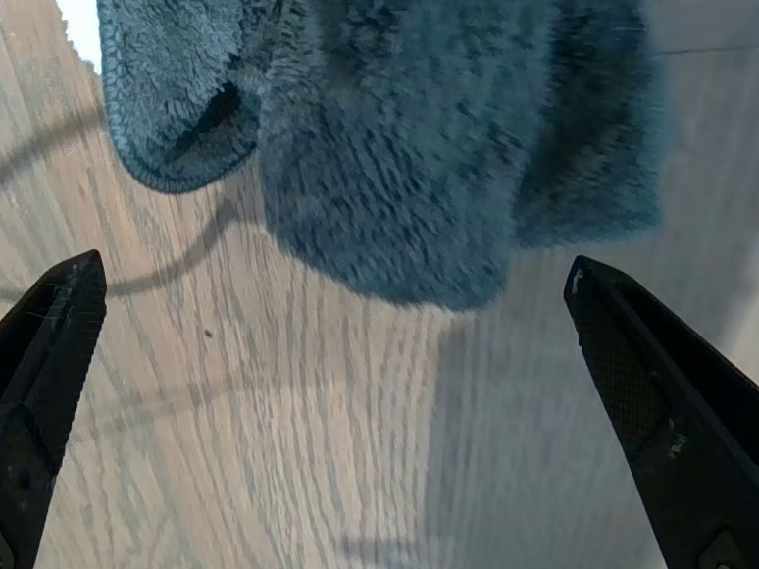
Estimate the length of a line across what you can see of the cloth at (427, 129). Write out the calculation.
Actual size ≈ 12.8 cm
Endpoints: (107, 129), (662, 129)
Size in the image = 662 - 107 = 555 px
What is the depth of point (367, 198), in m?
0.108
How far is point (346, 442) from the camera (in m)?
0.259
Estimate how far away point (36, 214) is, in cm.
21.0
